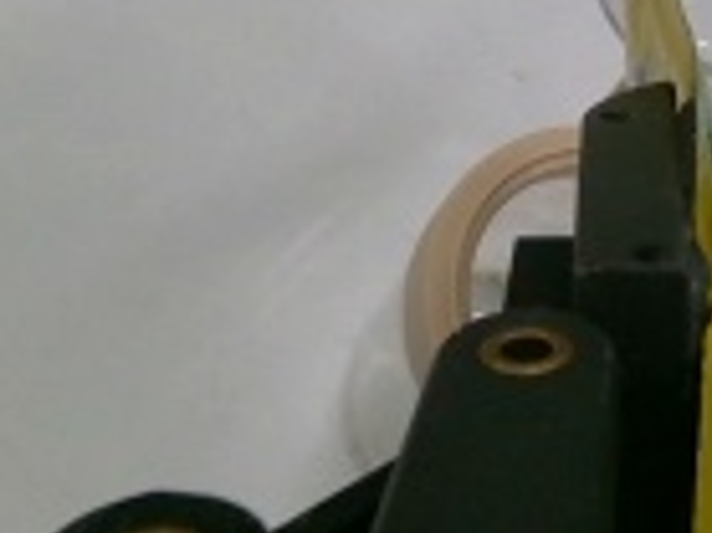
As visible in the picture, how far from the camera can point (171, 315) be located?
30.2 cm

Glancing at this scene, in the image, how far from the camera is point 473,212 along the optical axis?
0.728ft

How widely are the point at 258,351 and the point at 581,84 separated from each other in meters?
0.129

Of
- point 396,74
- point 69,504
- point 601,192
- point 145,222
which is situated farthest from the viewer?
point 396,74

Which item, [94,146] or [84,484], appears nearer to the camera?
[84,484]

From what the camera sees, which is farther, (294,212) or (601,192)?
(294,212)

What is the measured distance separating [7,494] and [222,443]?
1.87 inches

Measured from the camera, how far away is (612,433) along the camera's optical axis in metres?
0.068

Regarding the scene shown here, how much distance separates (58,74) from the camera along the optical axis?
1.045 feet

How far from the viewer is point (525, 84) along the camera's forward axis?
13.41 inches

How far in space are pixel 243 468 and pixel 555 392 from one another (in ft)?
0.749

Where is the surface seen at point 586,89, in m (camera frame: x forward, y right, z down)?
(0.344, 0.072, -0.056)

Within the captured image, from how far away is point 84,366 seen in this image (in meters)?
0.295

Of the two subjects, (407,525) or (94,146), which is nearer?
(407,525)

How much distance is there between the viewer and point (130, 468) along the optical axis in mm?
289

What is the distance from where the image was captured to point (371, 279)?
31.3 centimetres

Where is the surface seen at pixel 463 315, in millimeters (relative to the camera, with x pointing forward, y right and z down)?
(215, 21, 9)

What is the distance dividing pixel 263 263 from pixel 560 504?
25.1cm

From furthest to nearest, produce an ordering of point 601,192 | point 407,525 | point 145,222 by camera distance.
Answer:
point 145,222
point 601,192
point 407,525

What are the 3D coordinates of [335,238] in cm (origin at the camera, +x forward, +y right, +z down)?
(31.5, -0.4, -0.8)

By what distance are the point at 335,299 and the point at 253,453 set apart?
0.147ft

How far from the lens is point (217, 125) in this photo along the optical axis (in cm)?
32.1

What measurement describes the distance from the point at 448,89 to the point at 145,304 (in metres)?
0.106
